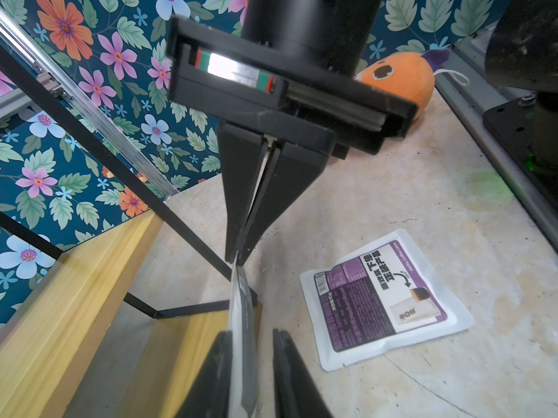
### What is the distance between the camera and pixel (426,389)? Report lengths in centimeters.
18.6 cm

### What is the distance between the camera and pixel (106,207)? Report lengths in centimeters.
59.5 cm

### What is the distance between the camera and pixel (324,305)? Report lengths in centimeters.
26.3 cm

### What is the distance between the camera and pixel (143,190)? Report lengths in centimeters.
16.8 cm

### What is the distance between the camera and pixel (227,130)? Report lengths in centimeters.
8.9 cm

